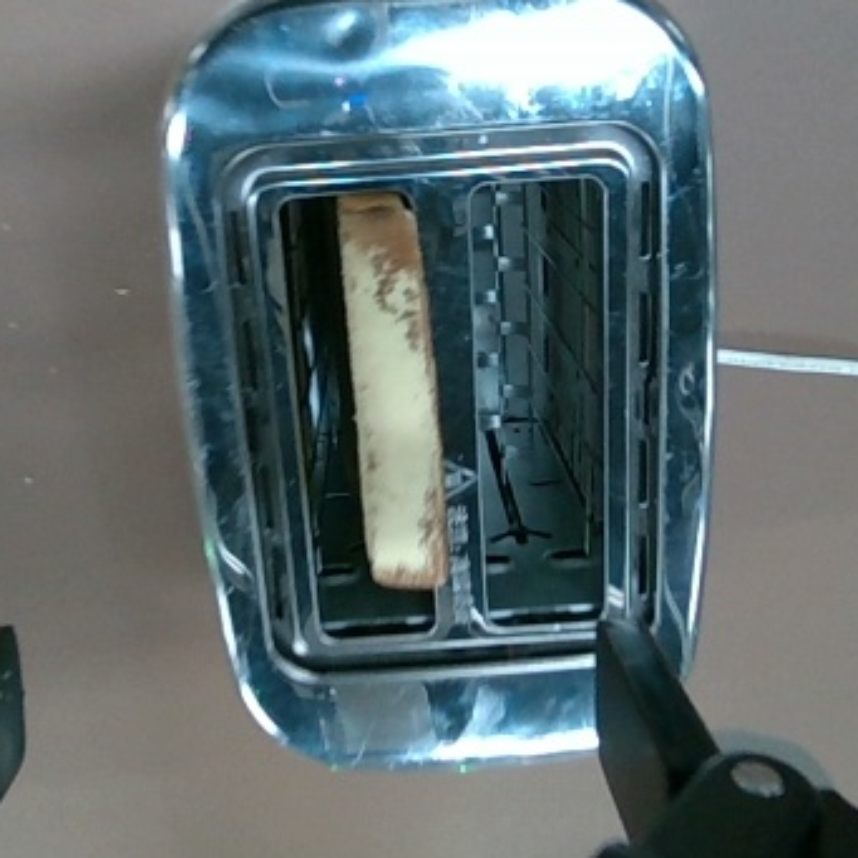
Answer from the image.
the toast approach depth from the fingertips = 0.118 m.
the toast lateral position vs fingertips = Right by 0.018 m.
